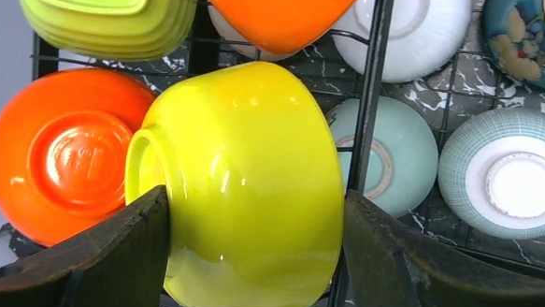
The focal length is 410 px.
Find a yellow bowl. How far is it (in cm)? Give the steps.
Position in the image: (233, 142)
Edge pixels: (171, 213), (340, 171)
Apparent size = √((340 - 171)² + (213 - 171)²) = 174 px
Physical size ≈ 5.8 cm
Distance = focal length × physical size / apparent size = 410 × 5.8 / 174 = 13.7 cm
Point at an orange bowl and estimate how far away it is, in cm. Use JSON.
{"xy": [67, 124], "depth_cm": 19.2}
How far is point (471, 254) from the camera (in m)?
0.383
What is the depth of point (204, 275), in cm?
13.5
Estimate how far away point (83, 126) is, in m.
0.193
